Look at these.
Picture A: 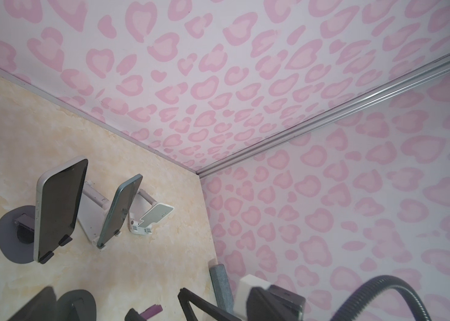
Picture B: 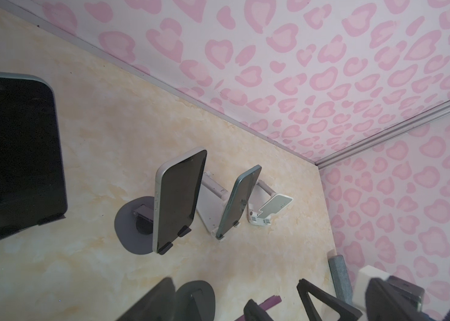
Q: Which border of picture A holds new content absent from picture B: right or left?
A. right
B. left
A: A. right
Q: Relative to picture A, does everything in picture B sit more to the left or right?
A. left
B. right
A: B. right
